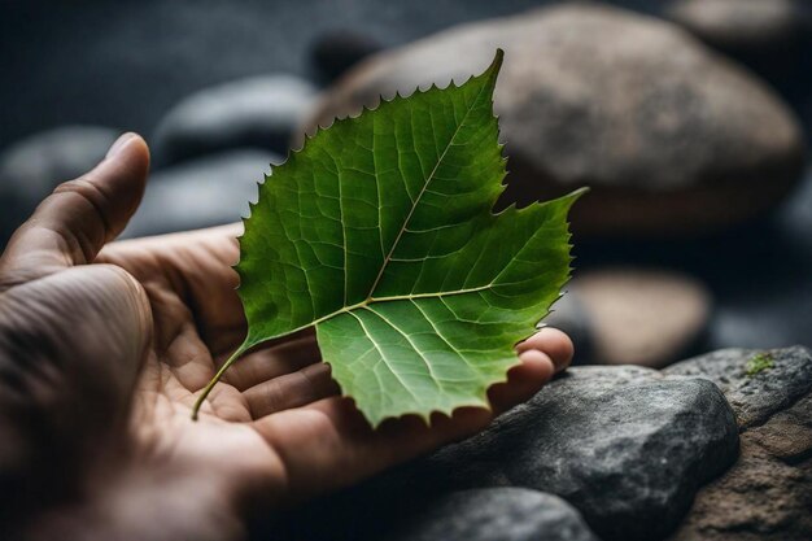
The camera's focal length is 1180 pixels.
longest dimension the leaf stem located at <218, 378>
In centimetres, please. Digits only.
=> 3.2
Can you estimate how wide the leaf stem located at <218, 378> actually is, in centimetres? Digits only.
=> 0.2
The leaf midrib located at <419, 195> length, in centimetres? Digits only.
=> 8.1
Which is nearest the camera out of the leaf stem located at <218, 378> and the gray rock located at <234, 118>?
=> leaf stem
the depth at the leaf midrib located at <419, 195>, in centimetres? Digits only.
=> 38.7
